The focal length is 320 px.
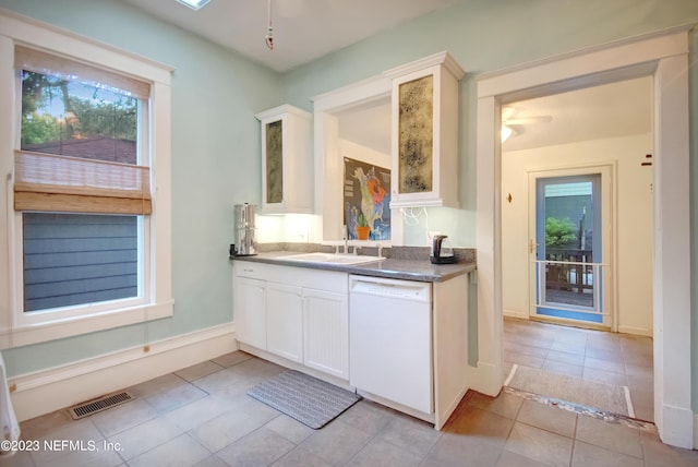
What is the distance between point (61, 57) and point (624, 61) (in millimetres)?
3563

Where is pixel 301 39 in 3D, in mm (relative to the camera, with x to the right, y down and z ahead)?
(-433, -1767, 2961)

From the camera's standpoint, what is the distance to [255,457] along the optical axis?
5.50 ft

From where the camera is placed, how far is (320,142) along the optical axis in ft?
10.5

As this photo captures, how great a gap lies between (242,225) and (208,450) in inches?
73.5

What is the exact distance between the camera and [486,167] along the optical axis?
7.68 feet

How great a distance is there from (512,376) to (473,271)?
103 centimetres

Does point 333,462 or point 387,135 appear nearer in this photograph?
point 333,462

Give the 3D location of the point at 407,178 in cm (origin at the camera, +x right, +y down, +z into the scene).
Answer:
(43, -40, 237)

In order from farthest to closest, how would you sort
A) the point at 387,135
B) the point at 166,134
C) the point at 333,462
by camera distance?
1. the point at 387,135
2. the point at 166,134
3. the point at 333,462

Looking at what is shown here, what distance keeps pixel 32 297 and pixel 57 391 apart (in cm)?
64

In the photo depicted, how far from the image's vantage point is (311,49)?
10.2 ft

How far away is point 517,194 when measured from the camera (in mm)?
4750

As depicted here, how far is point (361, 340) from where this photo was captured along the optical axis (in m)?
2.17

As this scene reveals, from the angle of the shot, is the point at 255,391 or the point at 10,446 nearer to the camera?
the point at 10,446

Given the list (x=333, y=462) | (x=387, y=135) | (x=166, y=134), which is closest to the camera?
(x=333, y=462)

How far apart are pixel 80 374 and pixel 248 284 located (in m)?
1.30

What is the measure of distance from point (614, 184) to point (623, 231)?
1.94 ft

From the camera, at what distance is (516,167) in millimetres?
4754

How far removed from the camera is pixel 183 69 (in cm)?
279

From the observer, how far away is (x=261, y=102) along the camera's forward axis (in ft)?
11.2

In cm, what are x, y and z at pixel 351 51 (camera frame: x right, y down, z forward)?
(3, -170, 303)

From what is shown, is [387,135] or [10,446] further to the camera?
[387,135]
